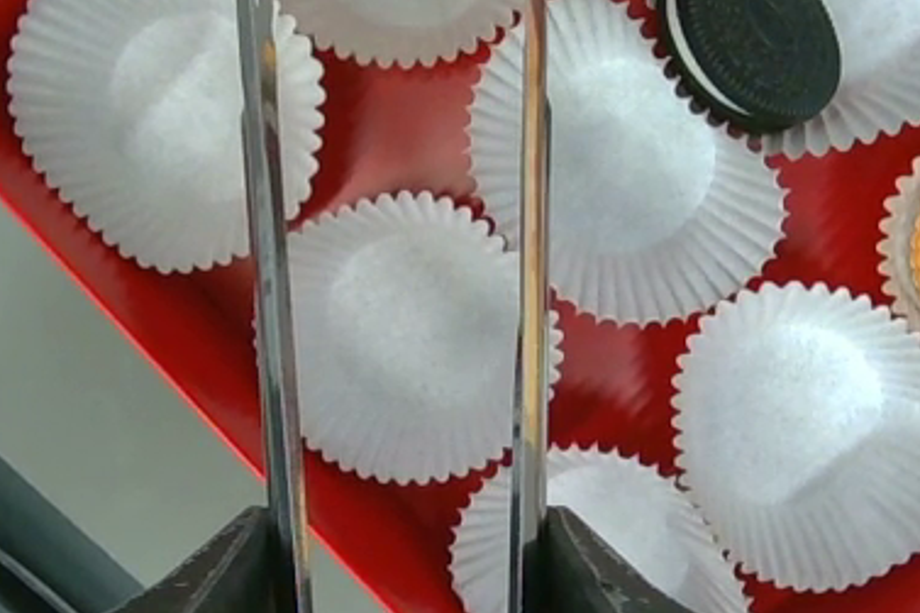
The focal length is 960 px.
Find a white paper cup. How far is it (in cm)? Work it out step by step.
Location: (830, 448)
Edge pixels: (719, 309), (908, 554)
Size in pixels = sqrt((908 - 719)^2 + (554 - 309)^2) = 309 px
Actual size ≈ 7.7 cm
Distance = focal length * actual size / size in pixels = 960 * 7.7 / 309 = 23.9 cm
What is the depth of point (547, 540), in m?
0.13
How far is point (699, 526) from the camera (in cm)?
23.5
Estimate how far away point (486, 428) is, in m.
0.24
